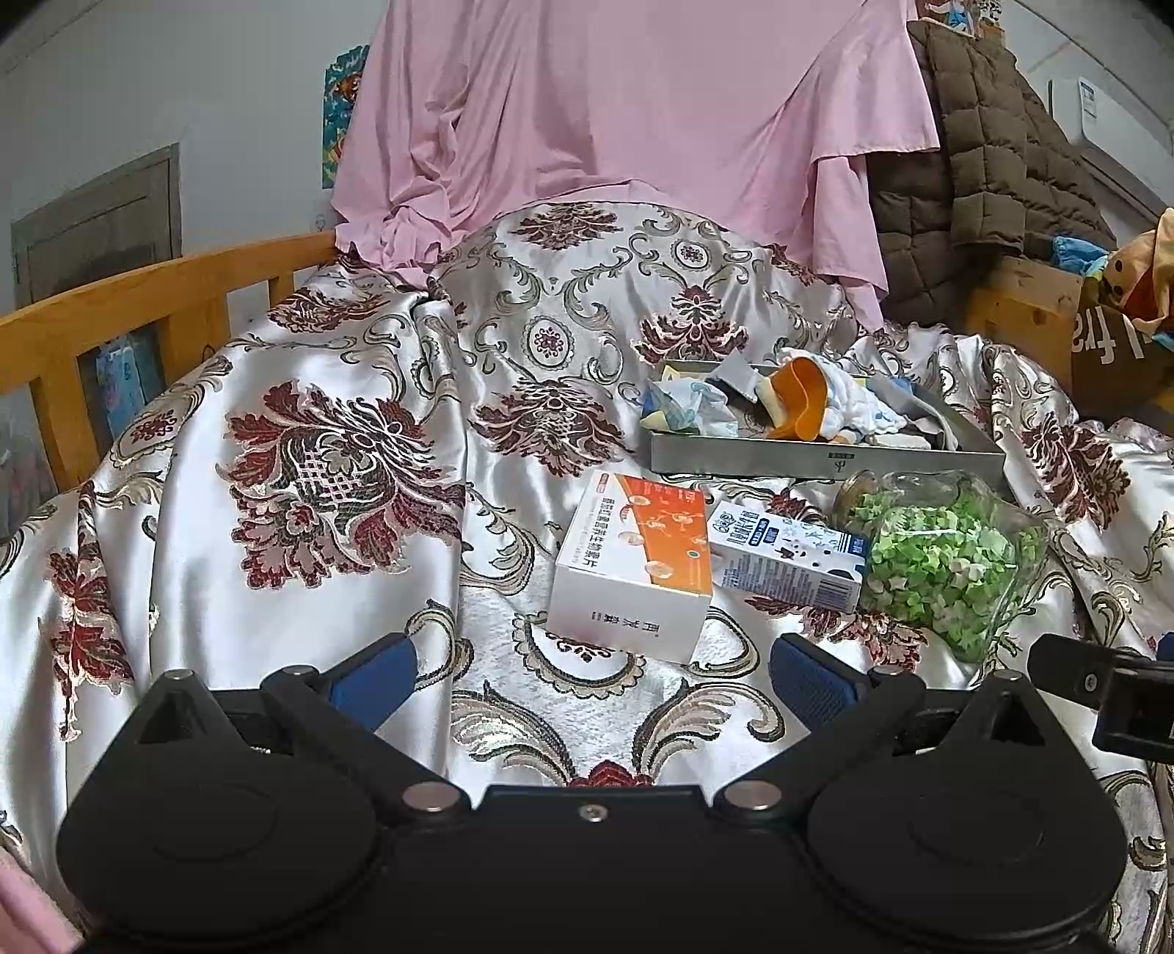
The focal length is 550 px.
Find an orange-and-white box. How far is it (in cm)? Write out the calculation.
Position in the image: (633, 584)
Opposite edges: (561, 548), (711, 582)
Apparent size = sqrt((711 - 561)^2 + (582 - 548)^2) = 154 px
True size ≈ 7.6 cm
Depth = focal length * true size / apparent size = 550 * 7.6 / 154 = 27.1 cm
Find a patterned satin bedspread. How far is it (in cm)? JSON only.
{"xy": [376, 461], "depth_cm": 29.6}
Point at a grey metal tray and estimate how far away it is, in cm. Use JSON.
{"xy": [748, 455], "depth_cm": 45.8}
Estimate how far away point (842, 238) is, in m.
0.798
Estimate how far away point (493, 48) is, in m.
0.875
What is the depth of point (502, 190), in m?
1.022
